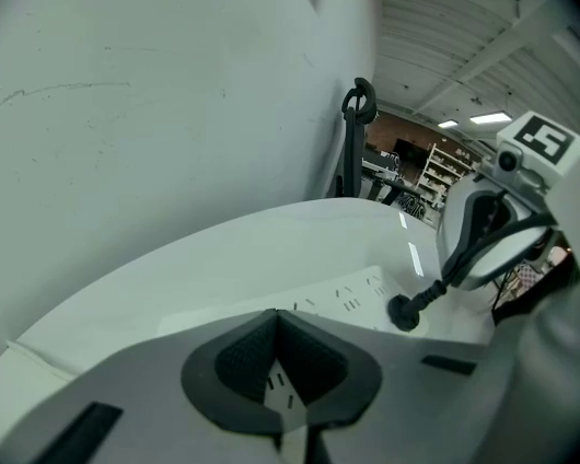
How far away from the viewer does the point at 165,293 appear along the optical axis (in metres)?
0.137

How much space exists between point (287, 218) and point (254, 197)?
0.129 meters

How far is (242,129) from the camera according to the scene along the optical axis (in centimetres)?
25.3

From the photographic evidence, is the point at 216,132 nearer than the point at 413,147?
Yes

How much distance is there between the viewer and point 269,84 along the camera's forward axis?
251 millimetres

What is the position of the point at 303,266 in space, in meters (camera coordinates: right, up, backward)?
(0.018, -0.045, -0.213)

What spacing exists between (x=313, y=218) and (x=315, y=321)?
25.1 centimetres

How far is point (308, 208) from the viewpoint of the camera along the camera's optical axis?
35.3cm

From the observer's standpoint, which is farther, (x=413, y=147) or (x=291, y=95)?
(x=413, y=147)

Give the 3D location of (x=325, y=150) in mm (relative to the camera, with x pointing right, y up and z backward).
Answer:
(178, 397, -751)

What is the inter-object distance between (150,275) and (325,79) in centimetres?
69.8

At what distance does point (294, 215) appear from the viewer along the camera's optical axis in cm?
31.9

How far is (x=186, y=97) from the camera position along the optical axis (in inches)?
5.64

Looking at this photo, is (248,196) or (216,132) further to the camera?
(248,196)

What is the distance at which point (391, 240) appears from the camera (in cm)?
31.6

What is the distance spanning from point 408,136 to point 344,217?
5.220 metres

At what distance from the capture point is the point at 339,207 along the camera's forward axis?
15.42 inches
